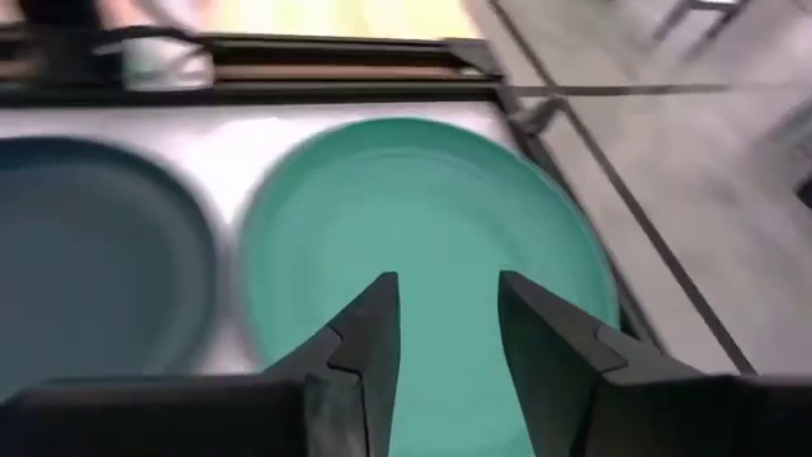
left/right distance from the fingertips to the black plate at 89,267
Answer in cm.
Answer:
19.3 cm left
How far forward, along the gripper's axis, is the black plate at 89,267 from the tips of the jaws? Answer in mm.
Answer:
117 mm
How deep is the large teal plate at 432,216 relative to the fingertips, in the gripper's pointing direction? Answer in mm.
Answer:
201 mm
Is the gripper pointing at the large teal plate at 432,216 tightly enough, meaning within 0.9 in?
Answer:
no
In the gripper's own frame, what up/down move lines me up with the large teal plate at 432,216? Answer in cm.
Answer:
4.5 cm down
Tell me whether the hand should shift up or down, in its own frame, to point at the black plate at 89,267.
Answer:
down
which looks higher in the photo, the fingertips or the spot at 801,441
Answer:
the fingertips
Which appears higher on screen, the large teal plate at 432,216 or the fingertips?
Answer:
the large teal plate at 432,216
